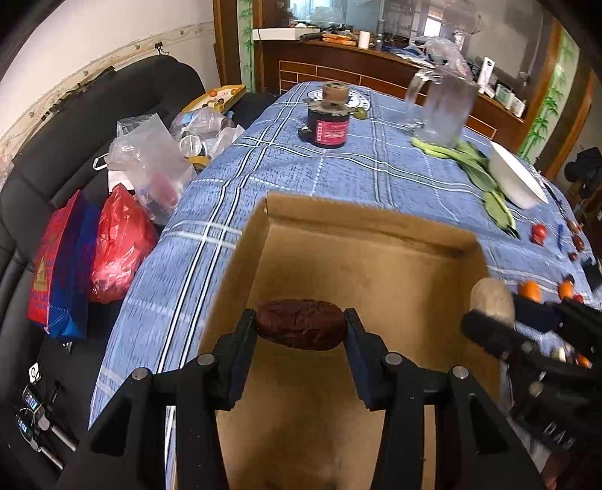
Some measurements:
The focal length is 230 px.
### Find a pink label and give the pixel.
(x=331, y=126)

### What's the distance to the spot at pixel (x=476, y=246) from the camera position? Reply in plain English.
It's about 0.170 meters away.

### Give a pixel on a red bag, and its distance along the optical axis in metres.
(x=120, y=245), 0.401 meters

